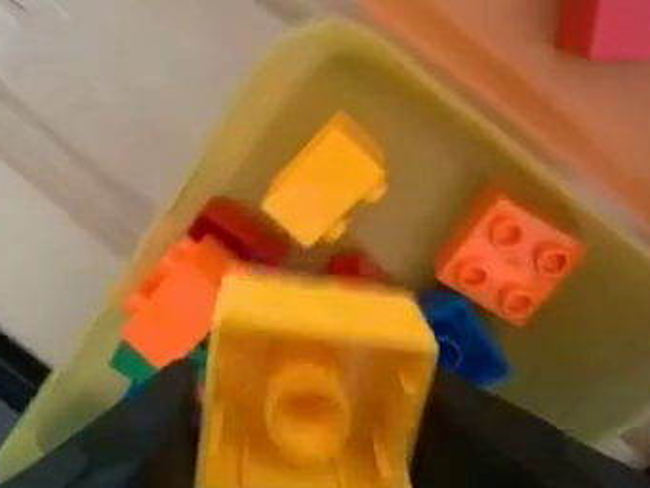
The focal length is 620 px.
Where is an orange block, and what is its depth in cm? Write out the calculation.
Position in the image: (507, 256)
Edge pixels: (456, 228), (556, 289)
Apparent size = sqrt((556 - 456)**2 + (289 - 228)**2) = 117 px
Actual size ~ 3.5 cm
Depth = focal length * actual size / apparent size = 620 * 3.5 / 117 = 18.5 cm
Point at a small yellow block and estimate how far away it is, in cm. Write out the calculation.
Position in the image: (321, 340)
Edge pixels: (204, 385), (422, 410)
Apparent size = sqrt((422 - 204)**2 + (410 - 385)**2) = 219 px
Actual size ~ 3.1 cm
Depth = focal length * actual size / apparent size = 620 * 3.1 / 219 = 8.8 cm
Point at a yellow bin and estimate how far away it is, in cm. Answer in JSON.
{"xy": [609, 355], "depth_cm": 18.1}
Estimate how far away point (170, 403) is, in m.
0.082
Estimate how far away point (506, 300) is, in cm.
19.4
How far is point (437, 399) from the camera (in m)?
0.088
